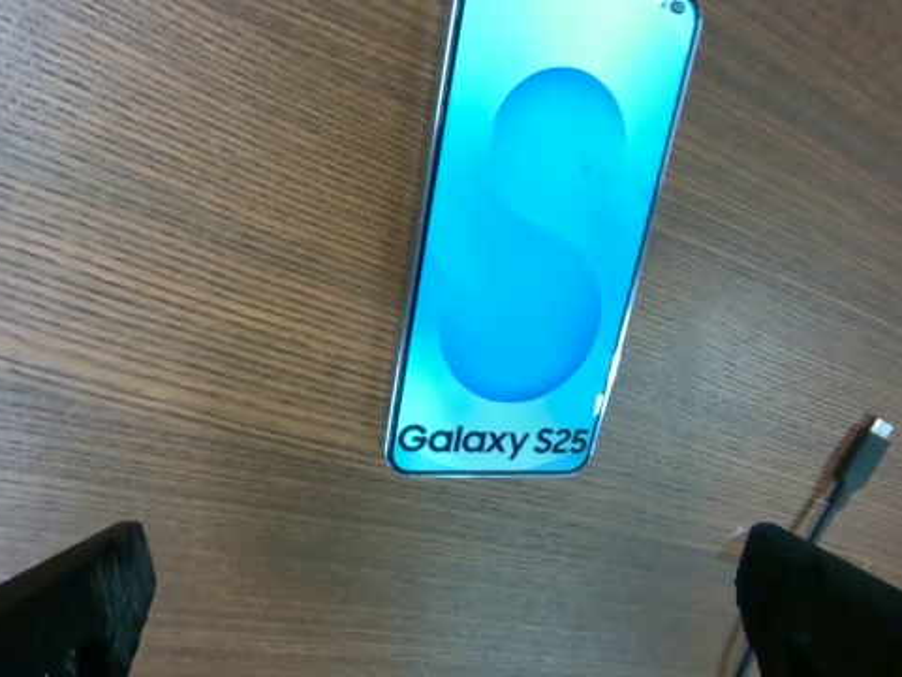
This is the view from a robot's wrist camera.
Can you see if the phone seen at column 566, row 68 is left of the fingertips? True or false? False.
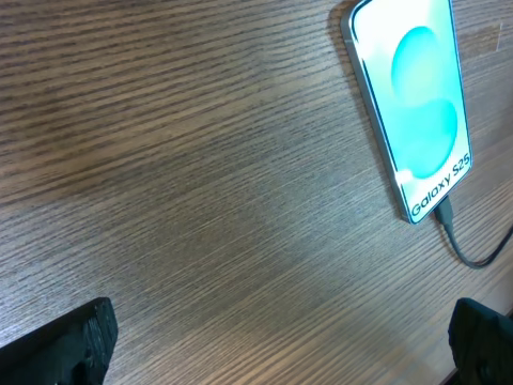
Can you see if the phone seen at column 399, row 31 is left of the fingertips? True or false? False.
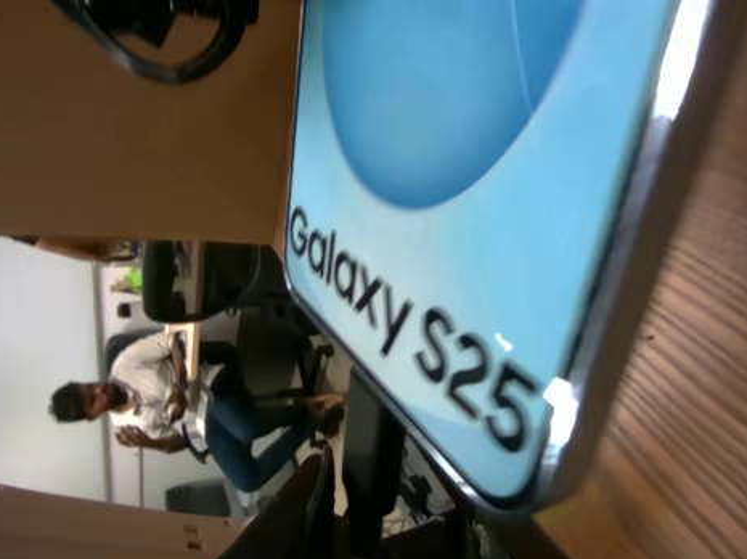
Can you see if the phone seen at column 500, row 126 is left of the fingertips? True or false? False.
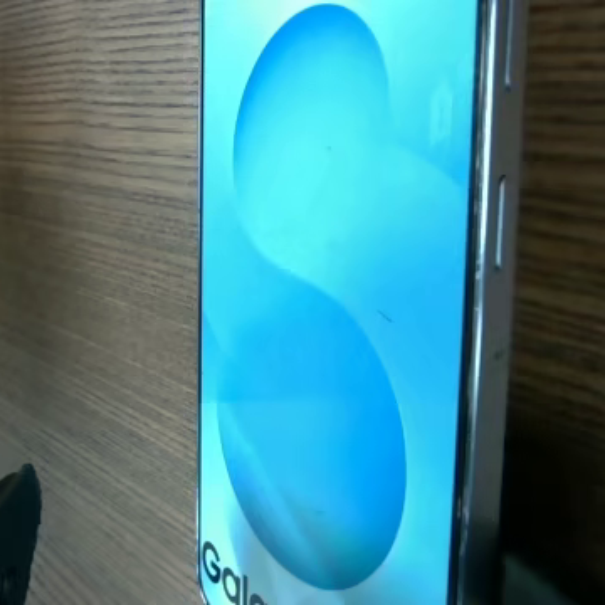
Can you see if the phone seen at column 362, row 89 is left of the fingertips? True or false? False.
